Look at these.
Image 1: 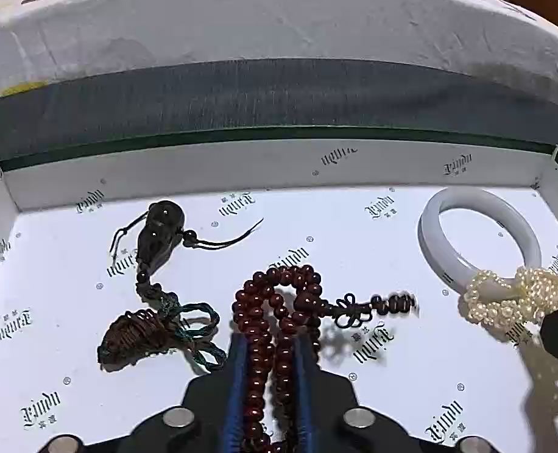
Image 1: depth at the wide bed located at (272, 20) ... 13 inches.
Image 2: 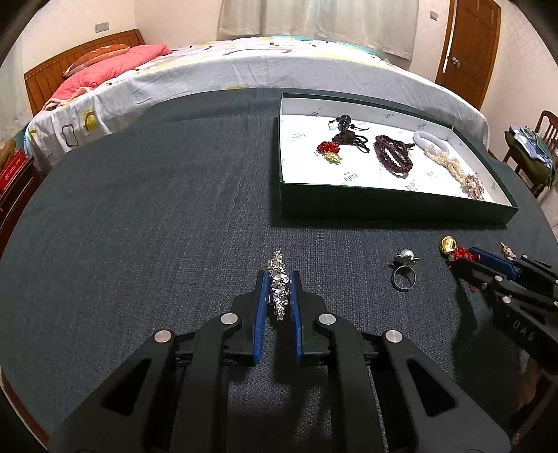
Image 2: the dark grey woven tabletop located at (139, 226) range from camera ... 6 inches.
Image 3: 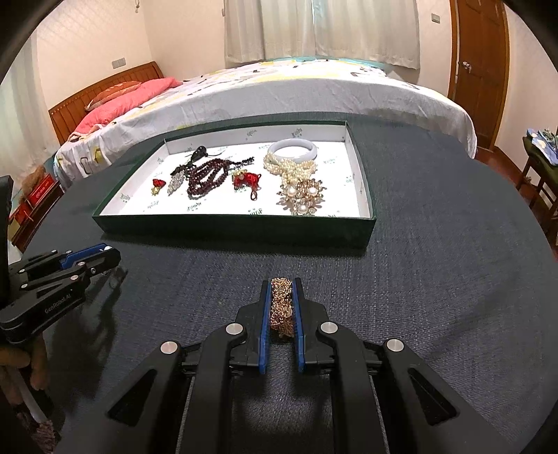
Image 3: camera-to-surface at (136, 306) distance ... 6 inches.
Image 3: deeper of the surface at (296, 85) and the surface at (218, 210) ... The surface at (296, 85).
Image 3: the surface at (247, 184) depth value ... 9 inches.
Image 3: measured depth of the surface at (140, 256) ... 7 inches.
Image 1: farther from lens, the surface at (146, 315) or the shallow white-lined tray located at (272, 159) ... The shallow white-lined tray located at (272, 159).
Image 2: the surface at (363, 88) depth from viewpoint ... 17 inches.
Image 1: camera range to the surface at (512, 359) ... 5 inches.
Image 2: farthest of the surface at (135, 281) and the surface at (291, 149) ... The surface at (291, 149).
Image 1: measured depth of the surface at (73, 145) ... 6 inches.
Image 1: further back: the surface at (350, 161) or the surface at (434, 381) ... The surface at (350, 161).
